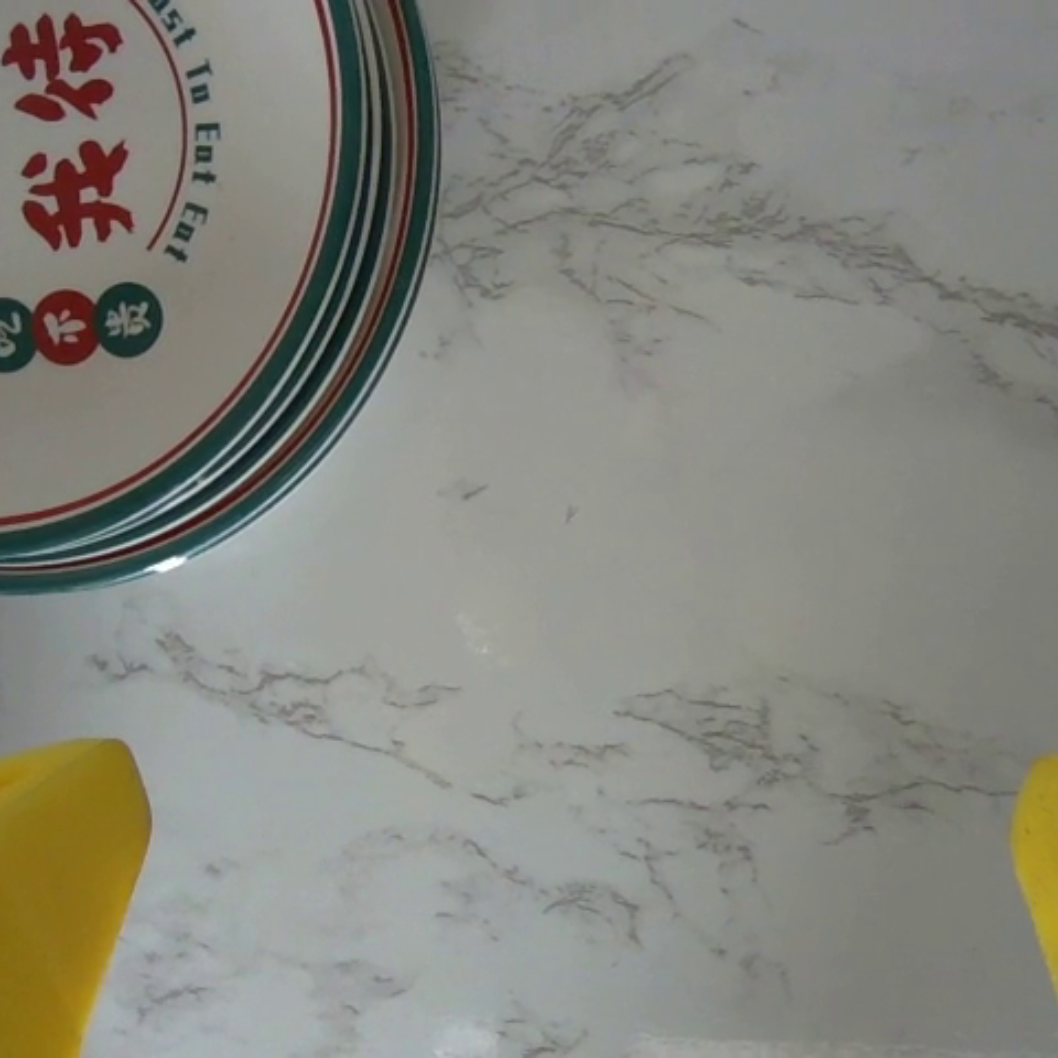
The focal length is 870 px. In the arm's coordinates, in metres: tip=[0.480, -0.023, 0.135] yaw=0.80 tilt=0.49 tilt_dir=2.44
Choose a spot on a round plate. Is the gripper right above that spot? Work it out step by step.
Round plate: pixel (95, 148)
Going straight down, the gripper lands at: (599, 633)
Offset right in the picture ≈ -0.112 m
Offset up in the picture ≈ 0.109 m
Picture right, in the arm's axes = (cos(yaw), sin(yaw)) = (cos(0.80), sin(0.80)) = (0.697, 0.717)
Picture up, in the arm's axes = (-sin(yaw), cos(yaw)) = (-0.717, 0.697)
Move = offset right · picture right + offset up · picture up = -0.112 · (0.697, 0.717) + 0.109 · (-0.717, 0.697) = (-0.156, -0.004) m
Target = tip + move = (0.480, -0.023) + (-0.156, -0.004) = (0.324, -0.027) m
Distance to move = √((-0.156)² + (-0.004)²) = 0.156 m
Lined up (within 0.02 m)? 0.156 ≥ 0.02, so no
